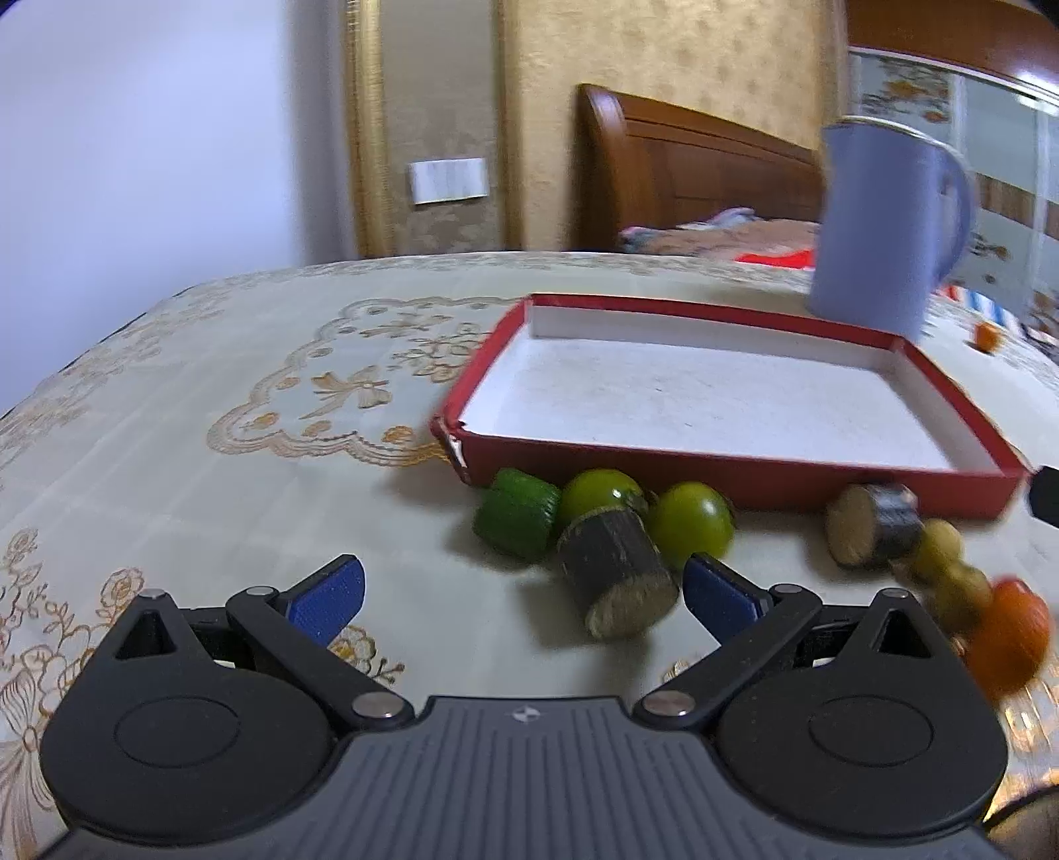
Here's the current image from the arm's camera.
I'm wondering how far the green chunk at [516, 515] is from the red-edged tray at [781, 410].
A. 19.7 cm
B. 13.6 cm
A.
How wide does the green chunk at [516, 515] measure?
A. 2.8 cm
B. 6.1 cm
A.
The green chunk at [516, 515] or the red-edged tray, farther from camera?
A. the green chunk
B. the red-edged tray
B.
